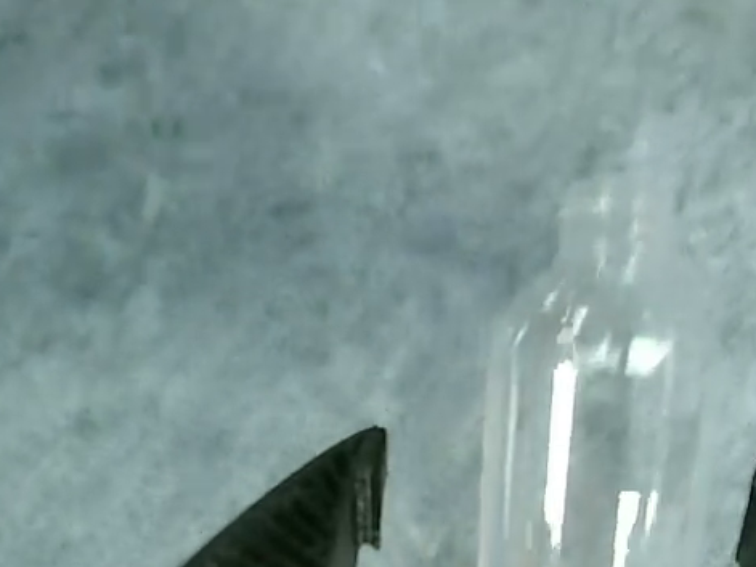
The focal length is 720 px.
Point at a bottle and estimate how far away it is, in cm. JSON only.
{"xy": [596, 463], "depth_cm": 15.9}
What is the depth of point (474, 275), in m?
0.15
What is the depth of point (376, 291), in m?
0.15
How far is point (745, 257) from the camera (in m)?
0.15
